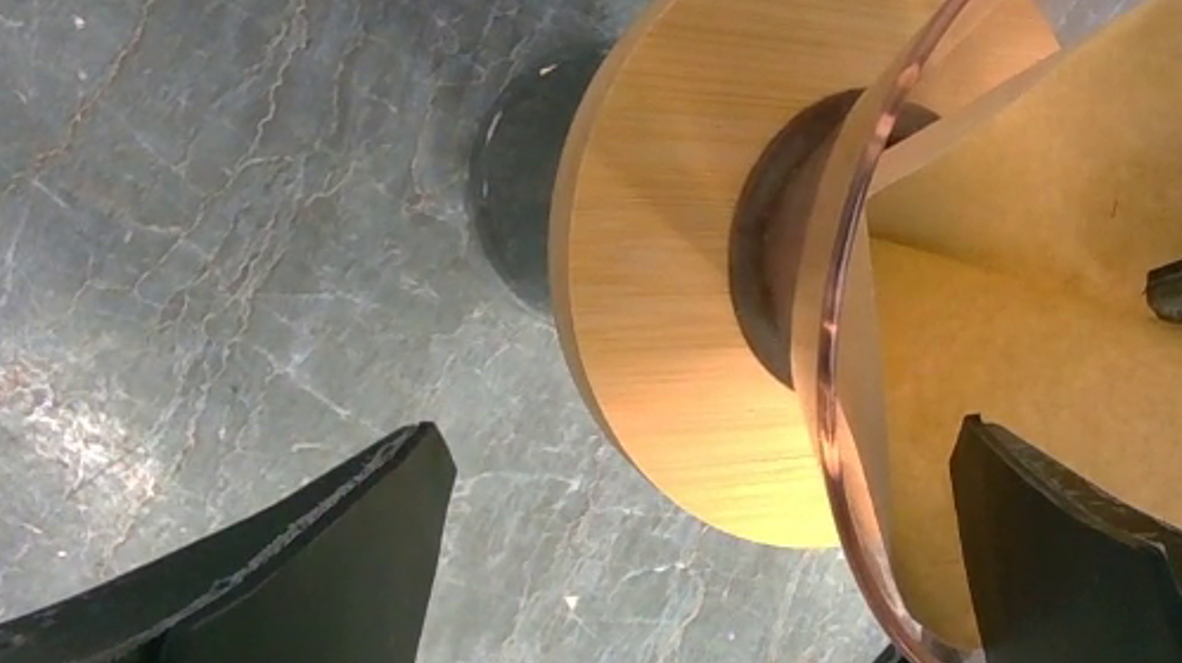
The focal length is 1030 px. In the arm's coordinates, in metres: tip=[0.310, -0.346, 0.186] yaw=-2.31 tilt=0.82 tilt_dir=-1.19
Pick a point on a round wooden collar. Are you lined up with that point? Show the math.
Round wooden collar: pixel (697, 211)
Where the gripper would land if lowered straight down: (619, 400)
Error right in the picture ~ 0.014 m
Error up in the picture ~ 0.032 m
Picture right, in the arm's axes = (cos(yaw), sin(yaw)) = (cos(-2.31), sin(-2.31)) = (-0.674, -0.739)
Picture up, in the arm's axes = (-sin(yaw), cos(yaw)) = (0.739, -0.674)
Move = error right * picture right + error up * picture up = 0.014 * (-0.674, -0.739) + 0.032 * (0.739, -0.674) = (0.014, -0.032) m
Target = tip + move = (0.310, -0.346) + (0.014, -0.032) = (0.324, -0.378) m
Length of the move = sqrt(0.014**2 + (-0.032)**2) = 0.035 m
Lined up (within 0.02 m)? 0.035 >= 0.02, so no
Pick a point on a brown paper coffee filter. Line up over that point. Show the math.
Brown paper coffee filter: pixel (1114, 318)
Where the gripper would land if lowered straight down: (619, 400)
Error right in the picture ~ 0.069 m
Error up in the picture ~ 0.016 m
Picture right, in the arm's axes = (cos(yaw), sin(yaw)) = (cos(-2.31), sin(-2.31)) = (-0.674, -0.739)
Picture up, in the arm's axes = (-sin(yaw), cos(yaw)) = (0.739, -0.674)
Move = error right * picture right + error up * picture up = 0.069 * (-0.674, -0.739) + 0.016 * (0.739, -0.674) = (-0.035, -0.062) m
Target = tip + move = (0.310, -0.346) + (-0.035, -0.062) = (0.275, -0.408) m
Length of the move = sqrt((-0.035)**2 + (-0.062)**2) = 0.071 m
Lined up before the move (within 0.02 m)? 0.071 >= 0.02, so no
